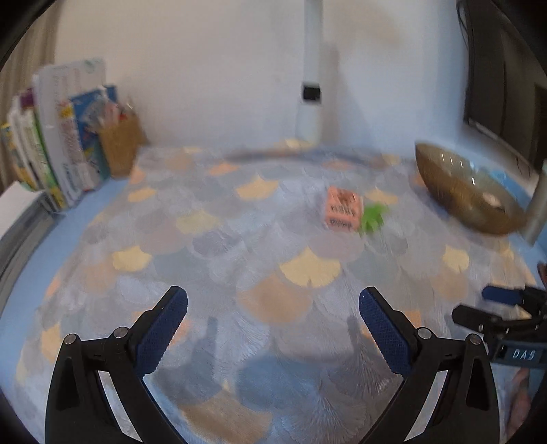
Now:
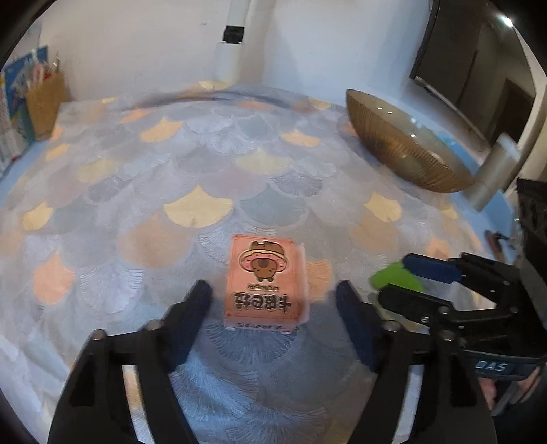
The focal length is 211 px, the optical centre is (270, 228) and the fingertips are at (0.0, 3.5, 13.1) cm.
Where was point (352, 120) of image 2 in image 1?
[421, 174]
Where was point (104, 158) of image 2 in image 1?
[202, 211]
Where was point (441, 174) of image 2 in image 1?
[499, 217]
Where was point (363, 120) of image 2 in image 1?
[432, 175]
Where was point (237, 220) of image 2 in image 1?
[347, 280]
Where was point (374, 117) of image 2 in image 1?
[441, 170]
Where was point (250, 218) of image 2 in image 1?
[357, 278]
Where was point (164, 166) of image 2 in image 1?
[271, 226]
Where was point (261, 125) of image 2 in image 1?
[349, 187]
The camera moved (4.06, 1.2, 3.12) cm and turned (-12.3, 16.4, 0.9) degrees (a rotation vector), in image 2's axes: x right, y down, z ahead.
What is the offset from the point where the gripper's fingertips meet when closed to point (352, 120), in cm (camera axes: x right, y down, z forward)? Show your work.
In image 1: (421, 174)
Lens distortion: too large to triangulate
Depth by eye ~ 26.1 cm
Right of the camera ~ 11.9 cm
Down from the camera ~ -15.8 cm
From the fingertips = (right, down, depth) - fingertips = (11.9, -15.8, 26.1) - (0.0, 3.5, 13.1) = (11.9, -19.3, 13.0) cm
Would closing now pinch that exact spot? no
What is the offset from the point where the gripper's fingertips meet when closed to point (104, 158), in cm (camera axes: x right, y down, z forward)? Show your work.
In image 1: (202, 211)
Lens distortion: too large to triangulate
Depth by eye ~ 17.5 cm
Right of the camera ~ -19.2 cm
Down from the camera ~ -8.0 cm
From the fingertips = (right, down, depth) - fingertips = (-19.2, -8.0, 17.5) - (0.0, 3.5, 13.1) = (-19.2, -11.5, 4.4) cm
Would closing now pinch that exact spot? no
